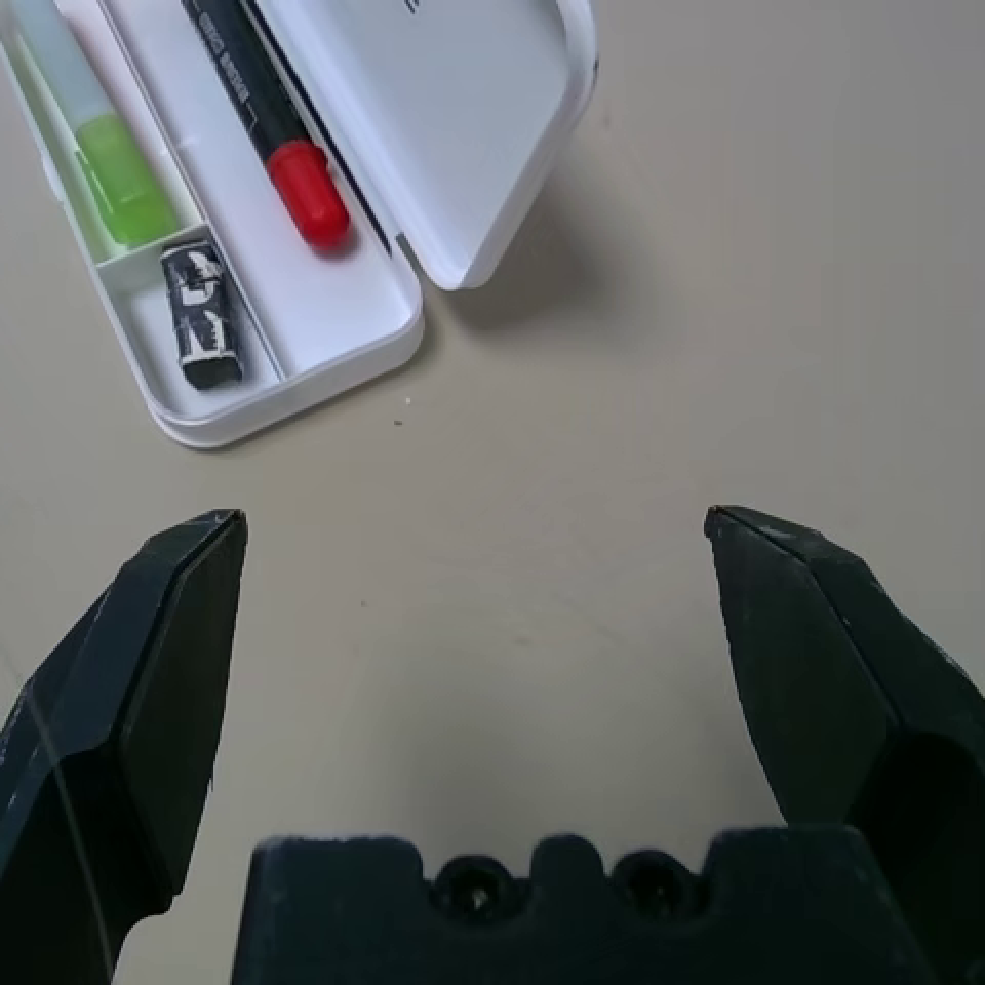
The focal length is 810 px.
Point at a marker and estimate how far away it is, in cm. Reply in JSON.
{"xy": [296, 163], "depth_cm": 24.6}
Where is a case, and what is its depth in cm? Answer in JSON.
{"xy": [442, 107], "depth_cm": 21.7}
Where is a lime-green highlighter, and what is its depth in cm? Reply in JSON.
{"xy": [136, 214], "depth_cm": 23.9}
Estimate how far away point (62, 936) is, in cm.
7.4
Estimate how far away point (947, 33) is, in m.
0.27
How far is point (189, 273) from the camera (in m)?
0.24
